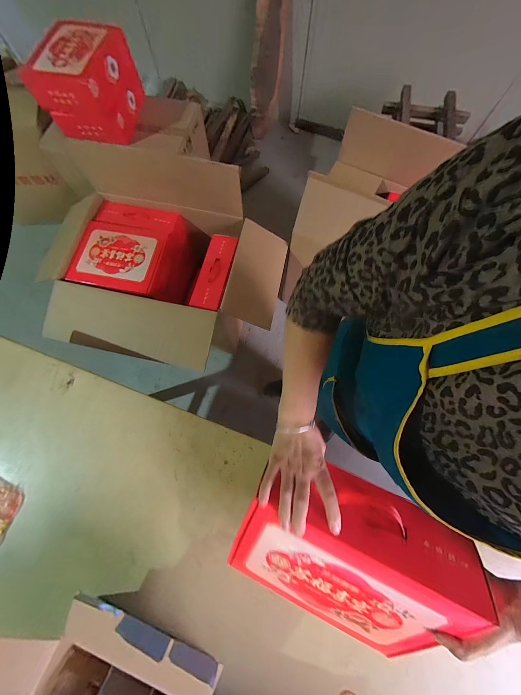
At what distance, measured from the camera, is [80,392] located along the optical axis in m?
0.707

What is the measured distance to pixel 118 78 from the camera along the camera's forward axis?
104.7cm

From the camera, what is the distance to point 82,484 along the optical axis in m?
0.643

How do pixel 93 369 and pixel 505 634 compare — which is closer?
pixel 505 634

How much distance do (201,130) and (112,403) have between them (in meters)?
1.333

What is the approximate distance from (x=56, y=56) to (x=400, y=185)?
1.421m

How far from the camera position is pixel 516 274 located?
0.148 m

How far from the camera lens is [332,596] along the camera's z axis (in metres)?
0.422

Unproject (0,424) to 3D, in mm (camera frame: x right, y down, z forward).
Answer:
(-703, 209, 687)

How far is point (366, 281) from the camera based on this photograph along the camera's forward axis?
0.262 meters

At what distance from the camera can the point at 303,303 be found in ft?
1.148

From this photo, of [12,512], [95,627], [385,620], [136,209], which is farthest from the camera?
[136,209]

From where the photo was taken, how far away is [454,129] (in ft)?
4.531

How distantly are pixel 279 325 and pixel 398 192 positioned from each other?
82.4 cm

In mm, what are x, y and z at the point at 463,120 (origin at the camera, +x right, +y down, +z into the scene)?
(1071, -1200, 1343)

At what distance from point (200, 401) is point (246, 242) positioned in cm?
85.4

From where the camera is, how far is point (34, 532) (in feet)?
2.014

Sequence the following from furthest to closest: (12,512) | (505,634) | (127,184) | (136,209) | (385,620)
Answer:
(127,184) > (136,209) > (12,512) > (385,620) > (505,634)

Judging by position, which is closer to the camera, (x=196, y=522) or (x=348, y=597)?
(x=348, y=597)

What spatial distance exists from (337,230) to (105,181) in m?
1.095

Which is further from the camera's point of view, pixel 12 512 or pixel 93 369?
pixel 93 369

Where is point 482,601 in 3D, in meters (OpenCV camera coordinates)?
(0.290, 0.332, 0.332)

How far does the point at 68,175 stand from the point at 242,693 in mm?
1832
